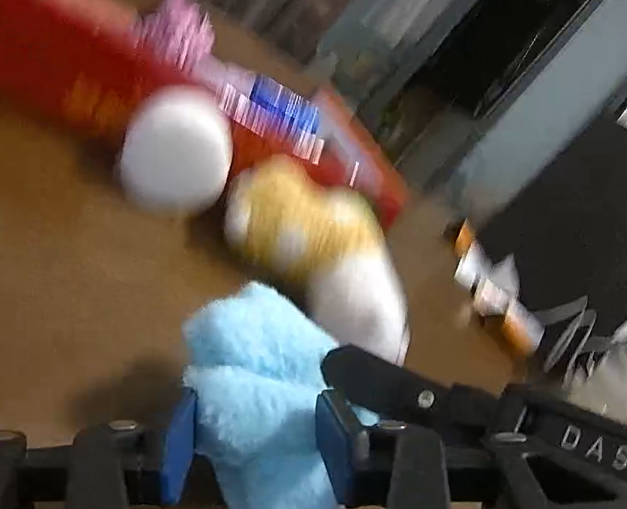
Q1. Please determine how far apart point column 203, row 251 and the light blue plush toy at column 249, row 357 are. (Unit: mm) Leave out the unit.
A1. 141

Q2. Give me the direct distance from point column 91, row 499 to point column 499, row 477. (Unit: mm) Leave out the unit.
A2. 69

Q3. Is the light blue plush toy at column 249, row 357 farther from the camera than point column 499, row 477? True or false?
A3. true

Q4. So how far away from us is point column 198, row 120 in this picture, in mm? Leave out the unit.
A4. 276

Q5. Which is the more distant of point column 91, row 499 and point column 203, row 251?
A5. point column 203, row 251

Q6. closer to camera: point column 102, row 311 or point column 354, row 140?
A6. point column 102, row 311

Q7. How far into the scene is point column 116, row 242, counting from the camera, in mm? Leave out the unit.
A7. 249

